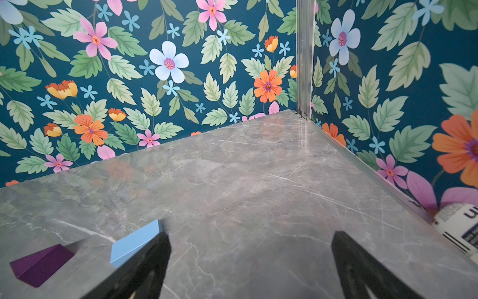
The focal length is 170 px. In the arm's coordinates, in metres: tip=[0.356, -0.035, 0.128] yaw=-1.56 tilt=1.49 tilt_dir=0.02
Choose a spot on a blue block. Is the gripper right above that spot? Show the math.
Blue block: at (132, 243)
Going straight down, the gripper lands: below the picture
Error right in the picture ≈ -0.175 m
Error up in the picture ≈ 0.076 m
Picture right, in the arm's axes = (cos(yaw), sin(yaw)) = (cos(-1.56), sin(-1.56)) = (0.011, -1.000)
Picture up, in the arm's axes = (-sin(yaw), cos(yaw)) = (1.000, 0.011)
Move = error right × picture right + error up × picture up = -0.175 × (0.011, -1.000) + 0.076 × (1.000, 0.011) = (0.074, 0.176) m
Goal = tip + move = (0.356, -0.035) + (0.074, 0.176) = (0.430, 0.141) m
Length of the move = √(0.074² + 0.176²) = 0.191 m
Lined up (within 0.02 m)? 0.191 ≥ 0.02, so no
